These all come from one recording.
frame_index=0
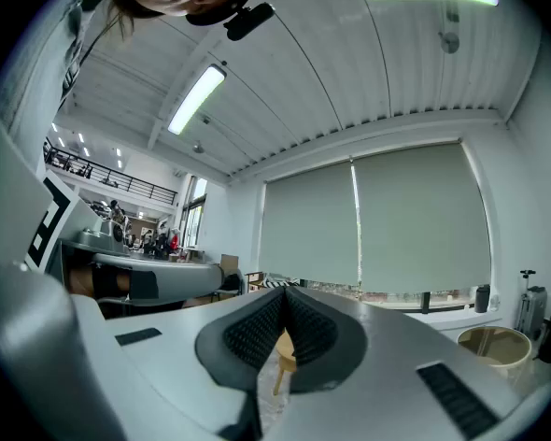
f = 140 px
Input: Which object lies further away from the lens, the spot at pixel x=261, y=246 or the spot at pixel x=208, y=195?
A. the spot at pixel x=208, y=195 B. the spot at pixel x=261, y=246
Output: A.
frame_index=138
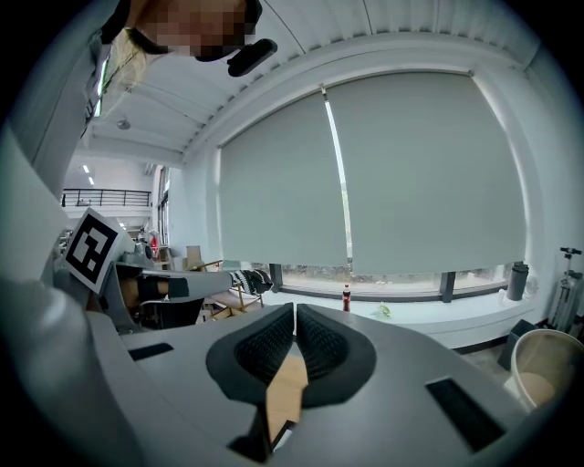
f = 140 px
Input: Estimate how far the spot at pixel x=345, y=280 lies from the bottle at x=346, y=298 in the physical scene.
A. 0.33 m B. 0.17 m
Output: A.
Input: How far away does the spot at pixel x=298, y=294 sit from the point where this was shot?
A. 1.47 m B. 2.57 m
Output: A.
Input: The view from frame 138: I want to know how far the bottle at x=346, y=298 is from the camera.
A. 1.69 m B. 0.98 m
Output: B.
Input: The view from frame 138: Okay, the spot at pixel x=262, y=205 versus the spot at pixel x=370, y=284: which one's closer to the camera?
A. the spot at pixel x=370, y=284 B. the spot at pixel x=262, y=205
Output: A.
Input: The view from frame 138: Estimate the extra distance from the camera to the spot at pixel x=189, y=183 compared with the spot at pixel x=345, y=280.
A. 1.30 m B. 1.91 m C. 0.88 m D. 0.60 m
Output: C.
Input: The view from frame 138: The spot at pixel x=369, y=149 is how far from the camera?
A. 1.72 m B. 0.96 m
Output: B.
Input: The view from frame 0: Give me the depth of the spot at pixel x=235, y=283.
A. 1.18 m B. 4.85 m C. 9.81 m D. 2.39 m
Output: D.
